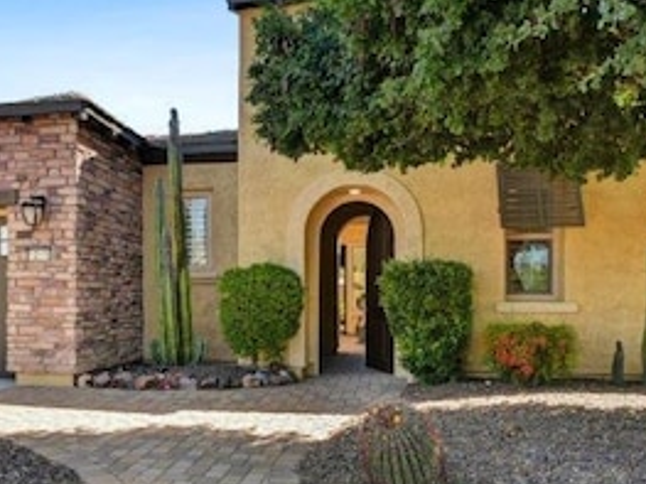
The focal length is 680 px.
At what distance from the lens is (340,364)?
12.8 metres

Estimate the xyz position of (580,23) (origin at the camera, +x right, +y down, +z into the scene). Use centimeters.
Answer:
(156, -132, 457)

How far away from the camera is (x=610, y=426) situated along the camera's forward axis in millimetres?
6560

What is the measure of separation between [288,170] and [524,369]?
467 cm

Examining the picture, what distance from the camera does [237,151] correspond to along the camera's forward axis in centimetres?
1221

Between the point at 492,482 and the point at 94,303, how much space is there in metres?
7.50

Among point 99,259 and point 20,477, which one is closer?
point 20,477

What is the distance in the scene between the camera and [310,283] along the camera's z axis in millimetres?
11015

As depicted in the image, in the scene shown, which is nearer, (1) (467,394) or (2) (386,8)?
(2) (386,8)

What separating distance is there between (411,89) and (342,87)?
189cm

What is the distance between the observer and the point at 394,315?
1006 centimetres

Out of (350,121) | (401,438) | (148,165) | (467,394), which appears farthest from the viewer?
(148,165)

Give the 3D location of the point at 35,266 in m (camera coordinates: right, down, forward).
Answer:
(-4.42, 0.39, 9.97)

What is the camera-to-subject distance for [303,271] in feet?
35.7

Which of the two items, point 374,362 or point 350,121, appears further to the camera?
point 374,362

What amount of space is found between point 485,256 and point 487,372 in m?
1.76

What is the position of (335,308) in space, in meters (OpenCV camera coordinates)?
(0.17, 1.36, 13.40)

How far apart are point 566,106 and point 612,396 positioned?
4341mm

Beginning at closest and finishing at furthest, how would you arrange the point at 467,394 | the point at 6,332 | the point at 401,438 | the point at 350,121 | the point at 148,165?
the point at 401,438 → the point at 350,121 → the point at 467,394 → the point at 6,332 → the point at 148,165

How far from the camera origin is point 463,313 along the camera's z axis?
393 inches

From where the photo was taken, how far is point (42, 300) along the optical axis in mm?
9924

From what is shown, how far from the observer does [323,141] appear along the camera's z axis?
695cm

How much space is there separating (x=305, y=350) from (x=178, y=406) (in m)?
3.09
